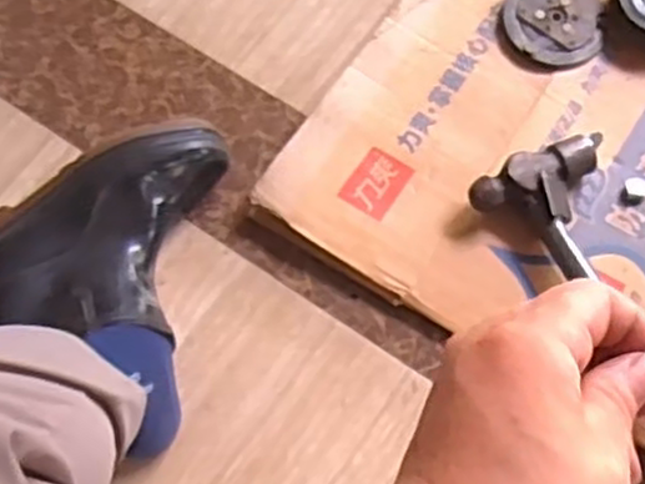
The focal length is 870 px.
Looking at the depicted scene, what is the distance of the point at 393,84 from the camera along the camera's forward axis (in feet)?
2.821

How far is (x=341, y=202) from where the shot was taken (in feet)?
2.667

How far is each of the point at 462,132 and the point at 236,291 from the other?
26.2cm

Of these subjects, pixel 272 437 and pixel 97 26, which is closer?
pixel 272 437

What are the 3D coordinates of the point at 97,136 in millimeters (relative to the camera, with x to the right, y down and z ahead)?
(-221, -104, 900)

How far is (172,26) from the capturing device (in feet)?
3.107

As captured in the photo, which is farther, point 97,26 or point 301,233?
point 97,26

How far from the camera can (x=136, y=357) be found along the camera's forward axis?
735 mm

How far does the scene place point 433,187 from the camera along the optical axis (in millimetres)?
817

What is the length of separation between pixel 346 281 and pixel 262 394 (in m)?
0.126

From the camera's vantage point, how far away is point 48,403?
1.483 ft

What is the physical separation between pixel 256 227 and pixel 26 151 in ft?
0.824

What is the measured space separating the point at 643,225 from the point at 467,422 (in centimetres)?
58.2

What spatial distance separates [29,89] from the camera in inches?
36.86

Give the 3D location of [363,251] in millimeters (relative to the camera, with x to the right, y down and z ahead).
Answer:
(38, 9, 795)

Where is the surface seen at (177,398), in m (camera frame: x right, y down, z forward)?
(-0.123, 0.135, 0.761)

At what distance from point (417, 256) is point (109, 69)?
0.384 metres

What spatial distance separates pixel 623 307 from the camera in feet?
0.949

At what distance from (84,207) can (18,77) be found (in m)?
0.232

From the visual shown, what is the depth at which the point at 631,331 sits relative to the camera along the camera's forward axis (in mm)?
292

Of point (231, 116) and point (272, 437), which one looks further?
point (231, 116)

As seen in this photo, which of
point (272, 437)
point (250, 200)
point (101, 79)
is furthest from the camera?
point (101, 79)

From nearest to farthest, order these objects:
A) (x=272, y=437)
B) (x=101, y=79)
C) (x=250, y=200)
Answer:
(x=272, y=437)
(x=250, y=200)
(x=101, y=79)
